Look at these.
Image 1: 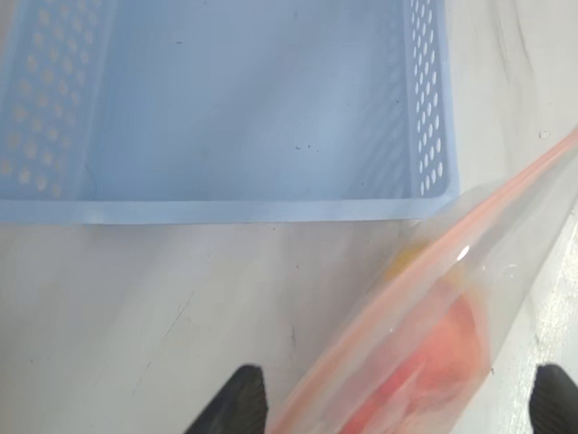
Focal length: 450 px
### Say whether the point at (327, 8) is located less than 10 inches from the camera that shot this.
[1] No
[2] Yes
[1]

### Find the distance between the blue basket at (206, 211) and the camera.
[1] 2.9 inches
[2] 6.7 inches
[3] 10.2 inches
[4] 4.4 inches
[3]

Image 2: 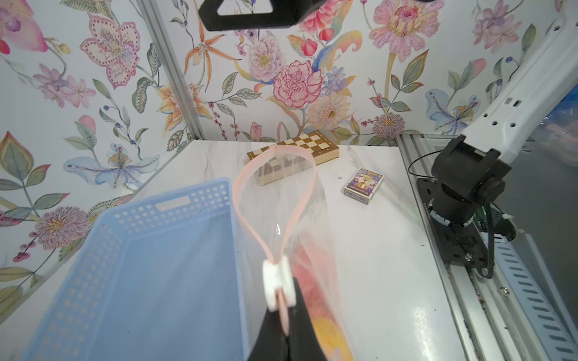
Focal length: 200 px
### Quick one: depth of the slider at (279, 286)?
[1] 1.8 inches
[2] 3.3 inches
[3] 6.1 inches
[2]

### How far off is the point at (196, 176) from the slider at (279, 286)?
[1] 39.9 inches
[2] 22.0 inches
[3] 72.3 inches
[2]

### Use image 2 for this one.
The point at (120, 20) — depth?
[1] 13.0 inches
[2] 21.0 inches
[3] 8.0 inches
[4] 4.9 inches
[2]

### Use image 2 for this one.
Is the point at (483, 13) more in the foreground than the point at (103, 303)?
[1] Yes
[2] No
[2]

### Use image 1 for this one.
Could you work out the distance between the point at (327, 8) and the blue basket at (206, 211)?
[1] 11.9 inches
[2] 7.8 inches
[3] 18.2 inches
[2]

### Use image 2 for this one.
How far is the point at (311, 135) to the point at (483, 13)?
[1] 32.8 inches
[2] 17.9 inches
[2]

